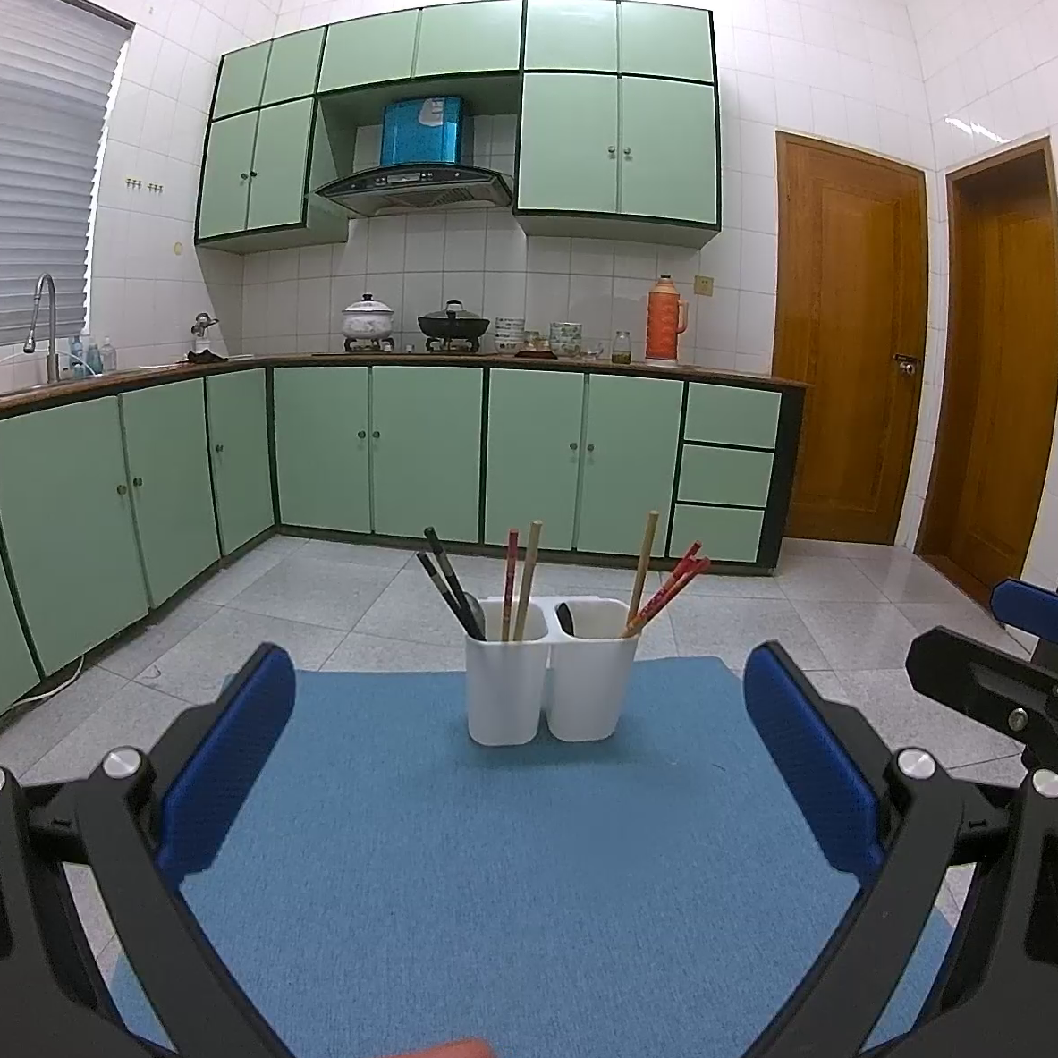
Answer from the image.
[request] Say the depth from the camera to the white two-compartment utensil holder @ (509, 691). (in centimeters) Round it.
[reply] 45
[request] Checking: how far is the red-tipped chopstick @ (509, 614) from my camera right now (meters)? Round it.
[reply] 0.42
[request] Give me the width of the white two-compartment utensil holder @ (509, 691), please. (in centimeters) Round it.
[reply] 14
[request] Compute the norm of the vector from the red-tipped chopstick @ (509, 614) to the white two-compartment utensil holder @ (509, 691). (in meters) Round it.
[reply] 0.08
